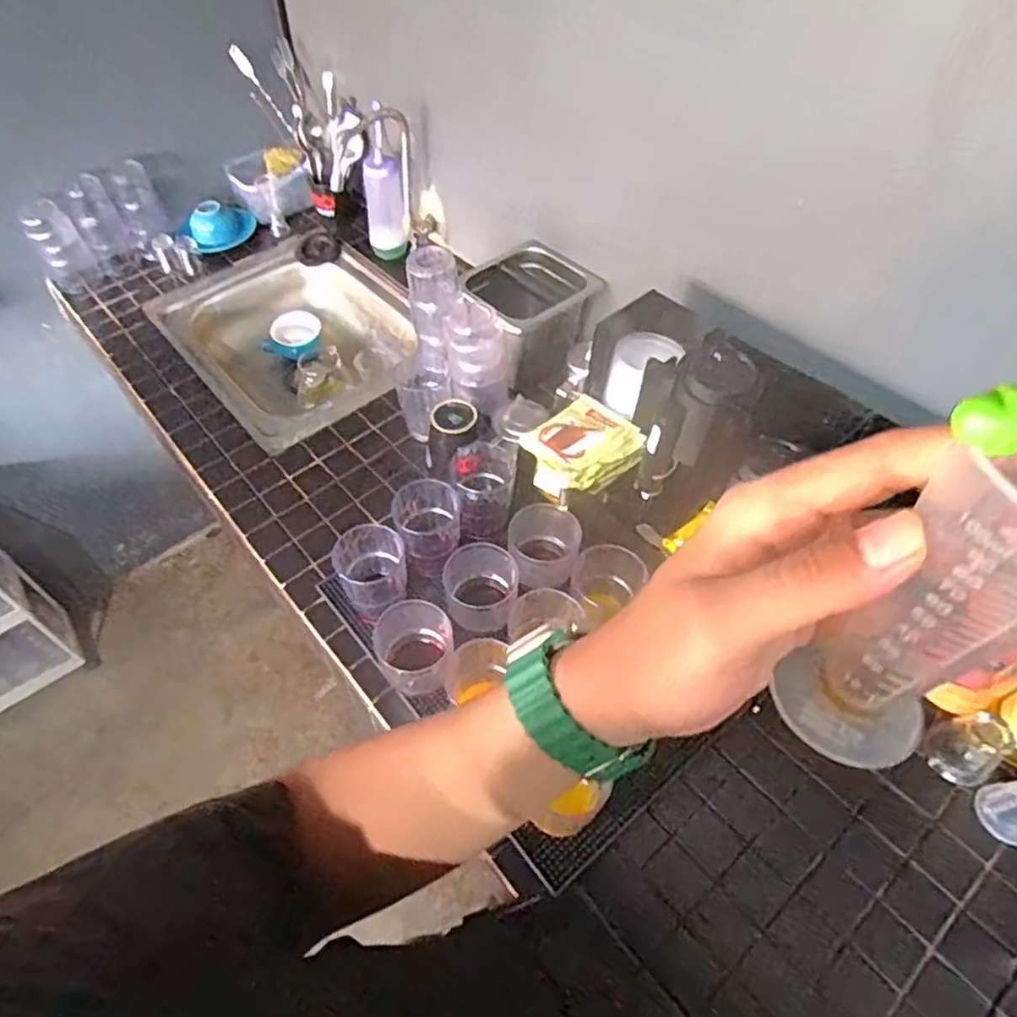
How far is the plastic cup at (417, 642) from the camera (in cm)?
74.0
